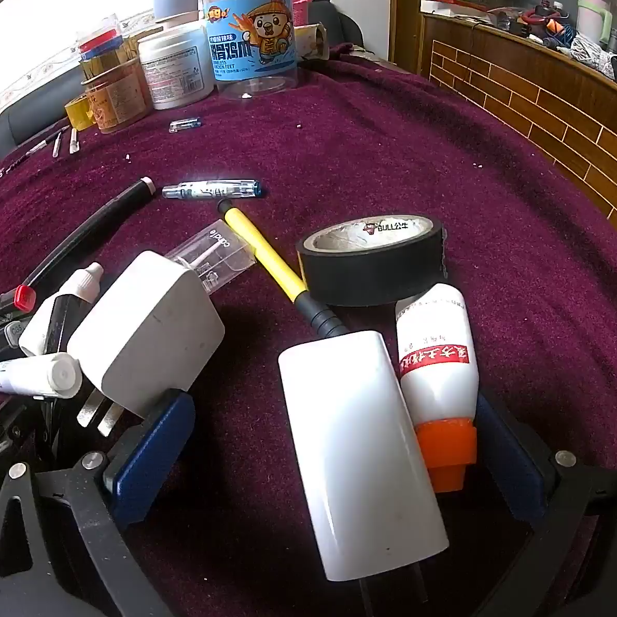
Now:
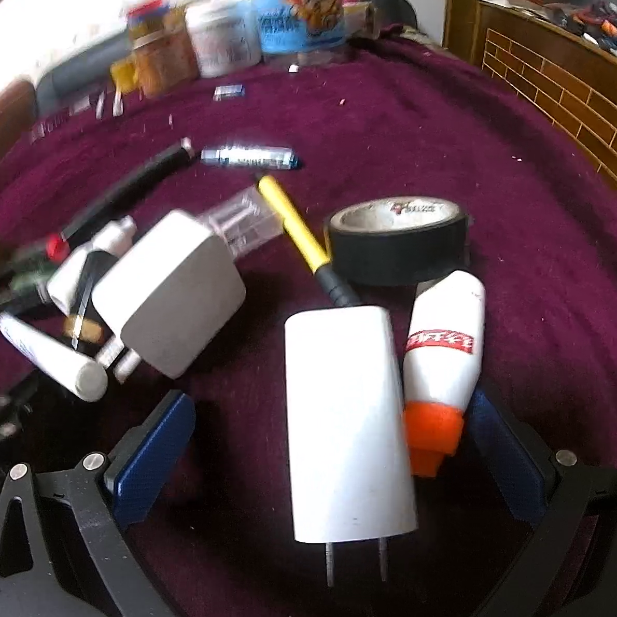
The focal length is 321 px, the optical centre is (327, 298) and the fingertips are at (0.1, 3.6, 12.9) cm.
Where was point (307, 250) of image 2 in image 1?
[282, 279]
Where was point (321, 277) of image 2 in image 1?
[300, 305]
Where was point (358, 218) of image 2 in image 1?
[330, 241]
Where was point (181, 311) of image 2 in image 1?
[161, 355]
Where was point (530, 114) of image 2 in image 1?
[484, 120]
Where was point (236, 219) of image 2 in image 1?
[205, 254]
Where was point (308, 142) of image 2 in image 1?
[269, 168]
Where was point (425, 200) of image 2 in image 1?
[397, 218]
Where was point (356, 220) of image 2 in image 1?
[328, 243]
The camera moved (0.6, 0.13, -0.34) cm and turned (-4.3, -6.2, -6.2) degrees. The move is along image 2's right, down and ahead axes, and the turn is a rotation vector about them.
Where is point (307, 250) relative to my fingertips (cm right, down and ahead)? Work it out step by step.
In image 1: (282, 279)
Lens distortion: small
With the camera's turn undone = (282, 279) rotated by (4.3, 6.2, 6.2) degrees = (320, 252)
Parallax in x = 320 - 307 = 13 px
Pixels from centre = 320 - 327 = -7 px
Depth = (focal length * move right - pixels from centre * move ahead) / parallax = (321 * 0.6 - (-7) * (-0.34)) / 13 = (192.6 - 2.38) / 13 = 190.22 / 13 = 14.6 cm
Right of the camera = (x - centre x) * depth / focal length = (307 - 327) * 14.6 / 321 = -0.9 cm
Down from the camera = (y - centre y) * depth / focal length = (250 - 298) * 14.6 / 321 = -2.2 cm
From the fingertips = (right, down, depth) - fingertips = (-0.9, -2.2, 14.6) - (0.1, 3.6, 12.9) = (-1.0, -5.8, 1.7) cm
Between the fingers? no
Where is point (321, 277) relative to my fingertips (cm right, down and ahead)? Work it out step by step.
In image 1: (300, 305)
Lens distortion: small
With the camera's turn undone = (300, 305) rotated by (4.3, 6.2, 6.2) degrees = (335, 280)
Parallax in x = 335 - 321 = 14 px
Pixels from centre = 335 - 327 = 8 px
Depth = (focal length * move right - pixels from centre * move ahead) / parallax = (321 * 0.6 - 8 * (-0.34)) / 14 = (192.6 - (-2.72)) / 14 = 195.32 / 14 = 14.0 cm
Right of the camera = (x - centre x) * depth / focal length = (321 - 327) * 14.0 / 321 = -0.3 cm
Down from the camera = (y - centre y) * depth / focal length = (277 - 298) * 14.0 / 321 = -0.9 cm
From the fingertips = (right, down, depth) - fingertips = (-0.3, -0.9, 14.0) - (0.1, 3.6, 12.9) = (-0.4, -4.5, 1.1) cm
Between the fingers? no
